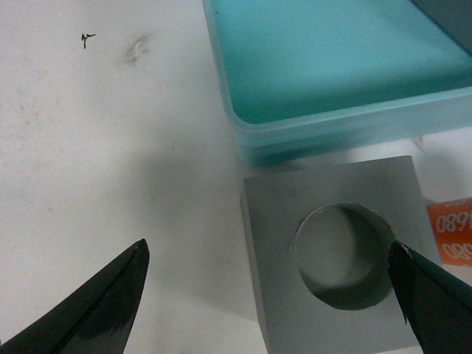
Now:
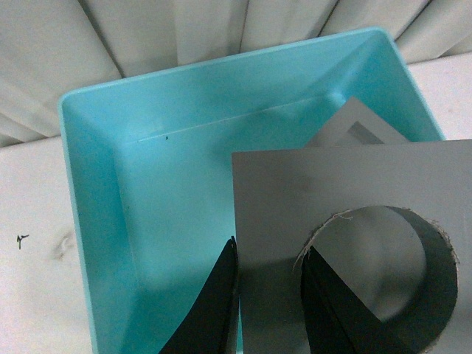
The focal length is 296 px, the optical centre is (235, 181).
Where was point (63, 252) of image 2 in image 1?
[135, 57]
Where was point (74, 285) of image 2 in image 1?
[147, 93]
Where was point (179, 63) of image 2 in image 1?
out of view
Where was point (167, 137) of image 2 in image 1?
out of view
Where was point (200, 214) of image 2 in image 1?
[305, 31]
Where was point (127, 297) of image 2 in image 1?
hidden
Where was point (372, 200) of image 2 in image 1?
moved
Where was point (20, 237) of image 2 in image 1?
[85, 36]
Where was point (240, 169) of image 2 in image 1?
moved
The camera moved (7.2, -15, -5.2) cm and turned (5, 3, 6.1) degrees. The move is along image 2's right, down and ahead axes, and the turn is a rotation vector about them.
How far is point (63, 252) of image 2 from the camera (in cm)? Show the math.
Match in image 1: (135, 57)
Lens distortion: small
Without the rotation = (135, 57) rotated by (-5, -3, -6.1) degrees = (110, 96)
Parallax in y = 96 − 252 = -156 px
Pixels from centre = 96 − 181 = -85 px
Depth = (focal length × move down − pixels from centre × move ahead) ÷ parallax = (296 × (-15) − (-85) × (-5.2)) ÷ (-156) = (-4440 − 442) ÷ (-156) = -4882 ÷ (-156) = 31.3 cm
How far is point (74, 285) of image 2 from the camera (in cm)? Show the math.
Match in image 1: (147, 93)
Lens distortion: small
Without the rotation = (147, 93) rotated by (-5, -3, -6.1) degrees = (124, 130)
Parallax in y = 130 − 285 = -155 px
Pixels from centre = 130 − 181 = -51 px
Depth = (focal length × move down − pixels from centre × move ahead) ÷ parallax = (296 × (-15) − (-51) × (-5.2)) ÷ (-155) = (-4440 − 265.2) ÷ (-155) = -4705.2 ÷ (-155) = 30.4 cm
